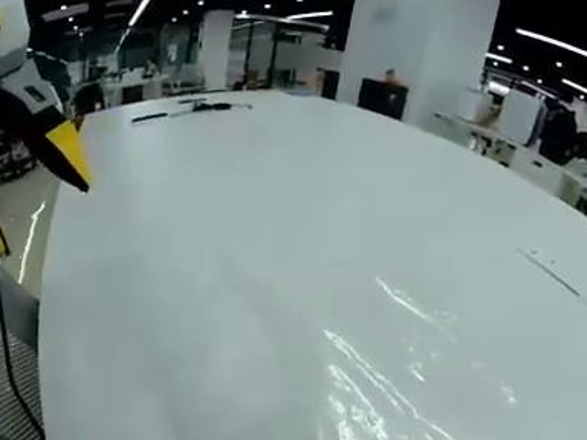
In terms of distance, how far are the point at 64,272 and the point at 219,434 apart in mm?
241

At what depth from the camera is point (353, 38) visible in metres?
2.622

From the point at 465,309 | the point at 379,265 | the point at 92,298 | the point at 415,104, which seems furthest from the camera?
the point at 415,104

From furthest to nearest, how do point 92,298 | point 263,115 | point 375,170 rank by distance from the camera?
point 263,115 > point 375,170 > point 92,298

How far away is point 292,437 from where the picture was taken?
15.5cm

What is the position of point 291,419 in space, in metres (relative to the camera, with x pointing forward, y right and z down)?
(0.166, -0.004, 0.118)

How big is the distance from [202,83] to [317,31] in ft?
7.277

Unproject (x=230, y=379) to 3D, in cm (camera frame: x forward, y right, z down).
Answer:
(18.9, -4.4, 10.1)

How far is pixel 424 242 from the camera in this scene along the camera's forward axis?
378mm

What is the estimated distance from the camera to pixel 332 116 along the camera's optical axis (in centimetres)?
115.7

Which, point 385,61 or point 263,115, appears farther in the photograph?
point 385,61

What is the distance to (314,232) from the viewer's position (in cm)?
36.8

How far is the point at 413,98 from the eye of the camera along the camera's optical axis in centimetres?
236.2

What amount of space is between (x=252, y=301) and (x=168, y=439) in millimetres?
133

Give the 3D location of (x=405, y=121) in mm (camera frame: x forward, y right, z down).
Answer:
(2451, 873, -844)

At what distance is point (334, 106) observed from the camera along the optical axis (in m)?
1.465

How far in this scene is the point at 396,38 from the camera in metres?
2.318

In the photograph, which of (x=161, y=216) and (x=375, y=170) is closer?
(x=161, y=216)

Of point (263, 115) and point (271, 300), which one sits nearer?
point (271, 300)

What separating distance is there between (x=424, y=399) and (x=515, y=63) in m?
6.328

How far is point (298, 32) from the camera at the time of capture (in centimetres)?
523.4

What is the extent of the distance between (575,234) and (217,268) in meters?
0.755

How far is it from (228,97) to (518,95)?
1947mm
